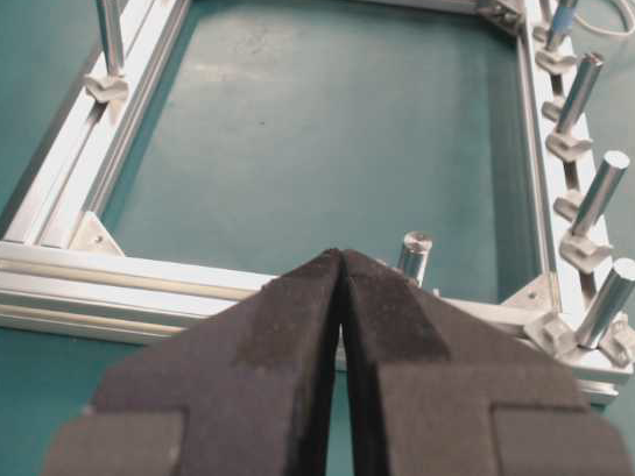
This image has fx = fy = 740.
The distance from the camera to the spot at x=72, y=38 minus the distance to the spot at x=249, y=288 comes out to 170 millimeters.
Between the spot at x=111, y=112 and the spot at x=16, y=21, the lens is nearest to the spot at x=111, y=112.
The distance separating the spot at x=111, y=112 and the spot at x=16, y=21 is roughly 162 millimeters.
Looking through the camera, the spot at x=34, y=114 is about 464 millimeters away.
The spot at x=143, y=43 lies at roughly 485 millimeters from the camera.
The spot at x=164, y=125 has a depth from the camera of 466 millimeters.
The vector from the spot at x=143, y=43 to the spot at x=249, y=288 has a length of 218 millimeters.
